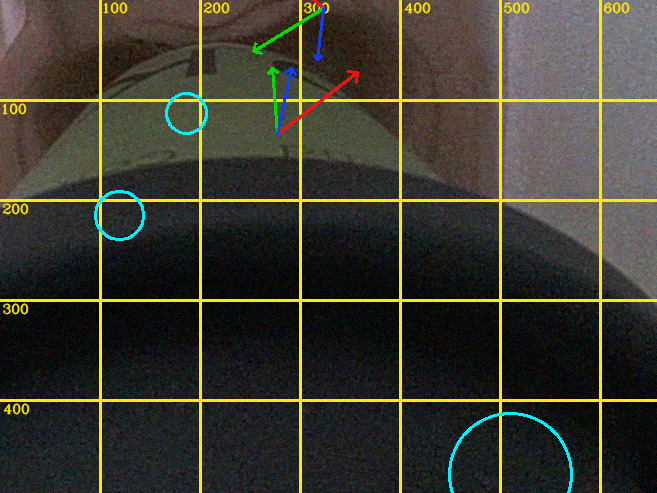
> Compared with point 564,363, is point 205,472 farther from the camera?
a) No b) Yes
a)
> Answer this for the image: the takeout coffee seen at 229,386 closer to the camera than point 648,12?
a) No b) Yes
b)
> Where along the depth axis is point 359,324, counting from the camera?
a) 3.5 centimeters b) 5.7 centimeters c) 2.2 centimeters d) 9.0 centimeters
b)
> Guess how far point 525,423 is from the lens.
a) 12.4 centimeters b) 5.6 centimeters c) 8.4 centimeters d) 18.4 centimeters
b)
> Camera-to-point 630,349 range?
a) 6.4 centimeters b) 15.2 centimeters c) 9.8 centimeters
a)
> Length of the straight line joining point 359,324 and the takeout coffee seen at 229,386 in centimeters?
1.1 centimeters
